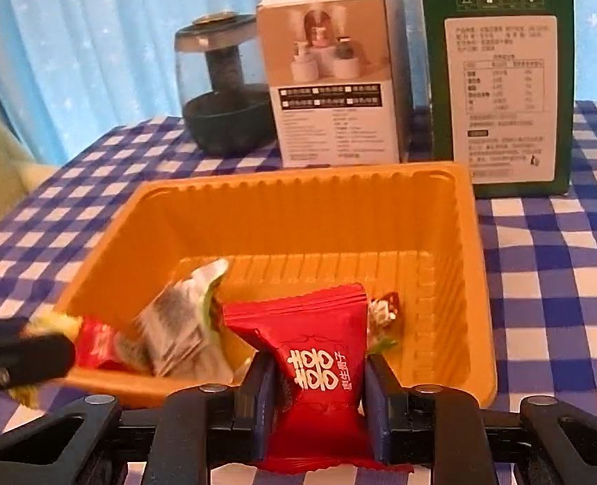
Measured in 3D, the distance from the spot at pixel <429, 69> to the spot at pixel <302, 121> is 18 cm.
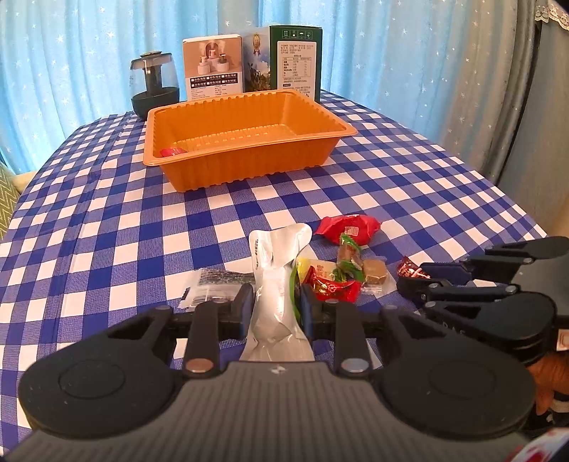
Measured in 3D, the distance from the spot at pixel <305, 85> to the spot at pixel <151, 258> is 50 cm.
